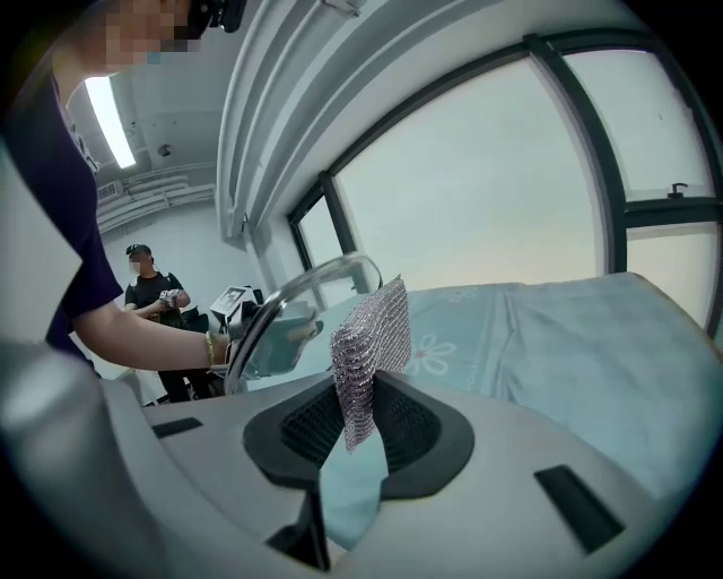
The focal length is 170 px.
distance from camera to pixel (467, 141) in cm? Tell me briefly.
Somewhere near 61.6 cm.
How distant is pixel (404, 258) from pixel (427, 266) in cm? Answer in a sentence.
It's about 17.6 cm.
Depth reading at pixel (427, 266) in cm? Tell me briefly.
107.7 cm.
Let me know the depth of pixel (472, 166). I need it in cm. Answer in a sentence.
I'd say 65.9 cm.
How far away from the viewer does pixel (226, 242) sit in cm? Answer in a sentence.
The camera is 225.6 cm from pixel (226, 242).
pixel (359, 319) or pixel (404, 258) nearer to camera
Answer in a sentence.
Pixel (359, 319) is in front.
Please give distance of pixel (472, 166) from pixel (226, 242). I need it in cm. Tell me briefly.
314.5 cm or so.
